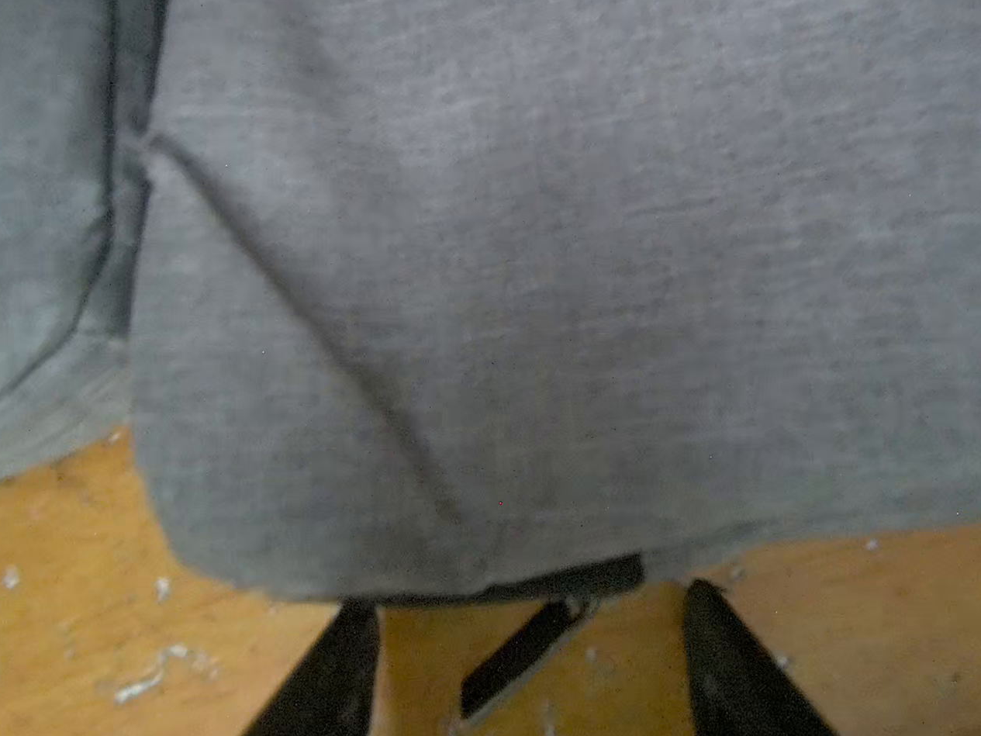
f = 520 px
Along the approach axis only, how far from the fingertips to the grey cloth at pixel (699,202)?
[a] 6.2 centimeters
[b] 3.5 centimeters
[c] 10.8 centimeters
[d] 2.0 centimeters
[d]

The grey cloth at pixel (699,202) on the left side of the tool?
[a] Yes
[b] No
[b]

